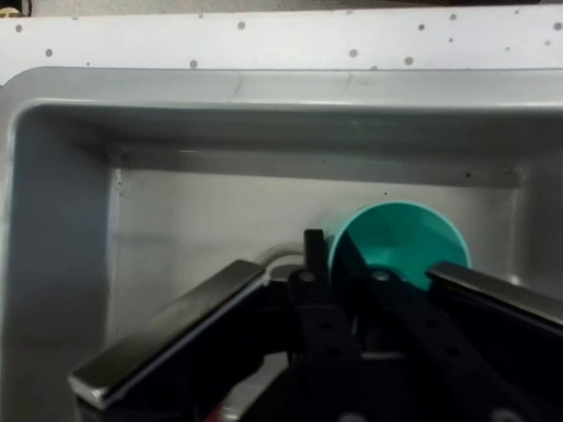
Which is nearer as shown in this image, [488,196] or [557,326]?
[557,326]

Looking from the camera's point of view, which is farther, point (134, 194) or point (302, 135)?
point (134, 194)

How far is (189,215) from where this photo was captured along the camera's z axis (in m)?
0.222

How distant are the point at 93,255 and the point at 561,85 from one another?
21.2cm

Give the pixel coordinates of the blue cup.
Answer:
(408, 234)

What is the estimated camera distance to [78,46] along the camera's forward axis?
0.164 metres

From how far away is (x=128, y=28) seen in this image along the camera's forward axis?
0.161 meters

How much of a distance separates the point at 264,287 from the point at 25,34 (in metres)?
0.142

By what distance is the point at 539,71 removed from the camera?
5.55 inches

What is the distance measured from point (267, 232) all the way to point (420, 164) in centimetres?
8.0

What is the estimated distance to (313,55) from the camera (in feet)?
0.498

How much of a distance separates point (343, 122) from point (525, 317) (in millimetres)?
93

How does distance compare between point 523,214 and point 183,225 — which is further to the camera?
point 183,225

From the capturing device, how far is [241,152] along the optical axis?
218mm

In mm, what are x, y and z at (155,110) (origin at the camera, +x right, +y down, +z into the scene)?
(-50, -40, 168)

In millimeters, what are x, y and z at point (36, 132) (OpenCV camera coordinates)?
(-106, -34, 180)

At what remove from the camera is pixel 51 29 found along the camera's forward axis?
0.543ft

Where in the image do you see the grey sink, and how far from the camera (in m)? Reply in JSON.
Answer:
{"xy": [233, 87], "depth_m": 0.157}

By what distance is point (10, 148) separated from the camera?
0.168 meters
